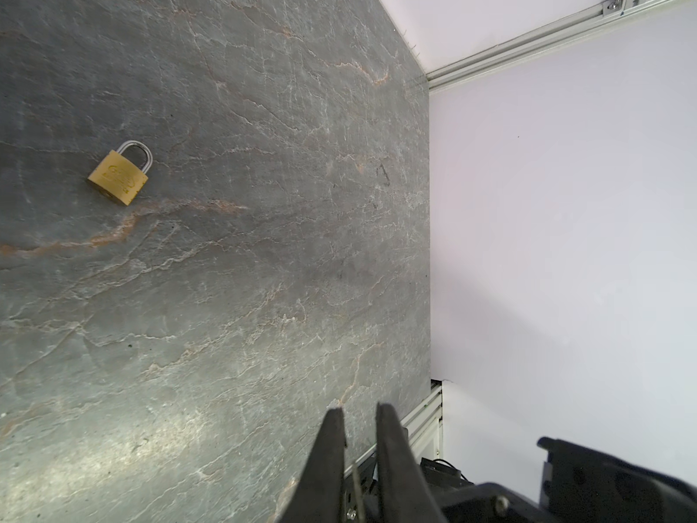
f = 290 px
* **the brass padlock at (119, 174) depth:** 7.7 inches
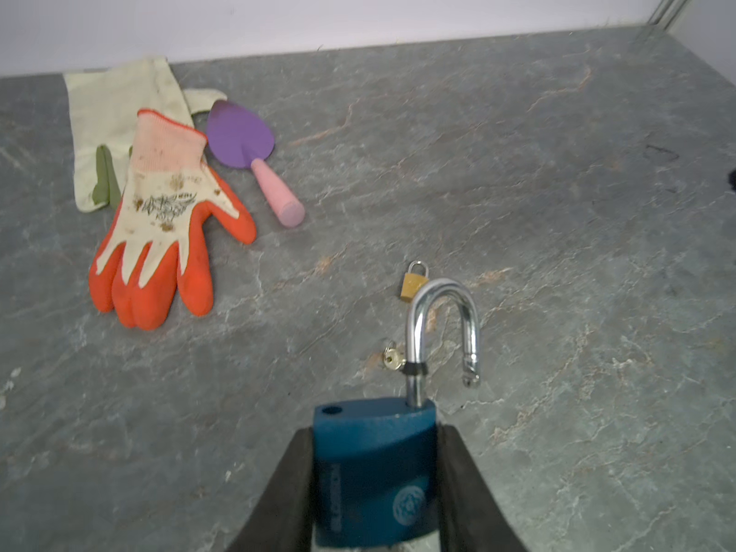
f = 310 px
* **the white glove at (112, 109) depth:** 15.0 inches
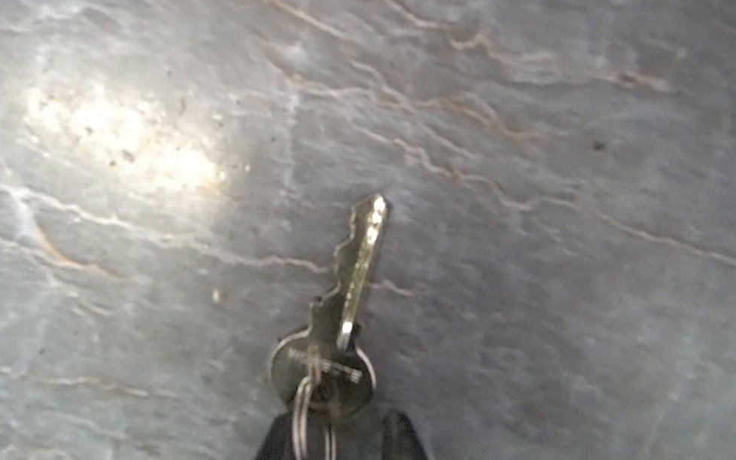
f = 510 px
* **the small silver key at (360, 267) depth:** 3.6 inches
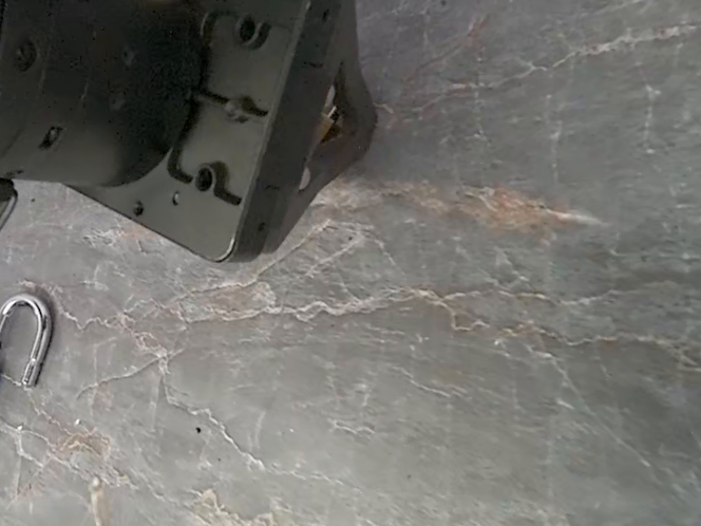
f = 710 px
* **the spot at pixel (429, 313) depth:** 9.3 inches
